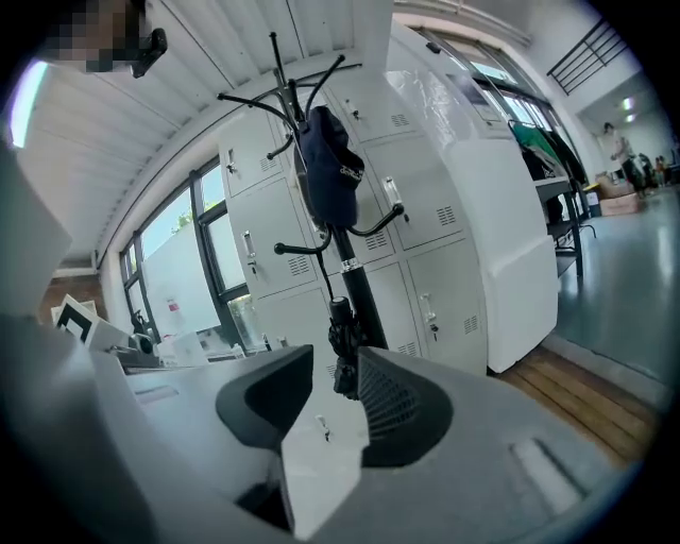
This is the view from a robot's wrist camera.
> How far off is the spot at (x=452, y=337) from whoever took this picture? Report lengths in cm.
Approx. 52.4 cm.
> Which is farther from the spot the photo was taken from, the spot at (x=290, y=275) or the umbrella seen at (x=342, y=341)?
The spot at (x=290, y=275).
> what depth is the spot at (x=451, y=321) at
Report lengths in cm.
Approx. 52.3 cm.
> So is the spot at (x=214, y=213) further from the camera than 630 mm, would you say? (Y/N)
Y.
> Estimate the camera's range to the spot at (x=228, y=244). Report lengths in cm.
Approx. 134.7 cm.
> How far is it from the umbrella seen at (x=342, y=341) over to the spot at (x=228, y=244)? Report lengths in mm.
Approx. 1524 mm.
